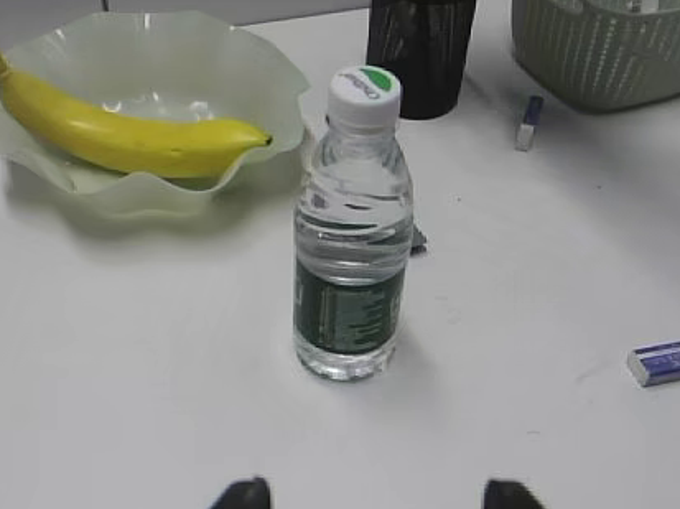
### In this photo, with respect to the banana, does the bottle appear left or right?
right

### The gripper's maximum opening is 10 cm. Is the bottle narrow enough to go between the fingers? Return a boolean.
true

